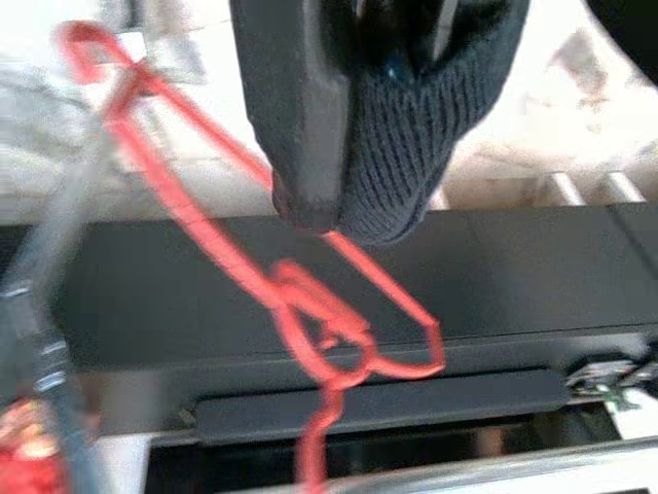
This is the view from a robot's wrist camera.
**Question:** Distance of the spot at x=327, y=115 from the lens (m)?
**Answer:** 0.058 meters.

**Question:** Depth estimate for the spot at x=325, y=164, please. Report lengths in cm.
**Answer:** 6.4 centimeters.

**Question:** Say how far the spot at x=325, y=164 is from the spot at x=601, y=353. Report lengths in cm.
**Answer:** 100.2 centimeters.

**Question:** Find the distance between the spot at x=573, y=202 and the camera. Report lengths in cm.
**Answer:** 99.6 centimeters.

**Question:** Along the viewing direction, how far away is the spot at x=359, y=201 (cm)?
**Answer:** 7.0 centimeters.

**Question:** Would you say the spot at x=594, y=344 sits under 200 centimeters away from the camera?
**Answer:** Yes.

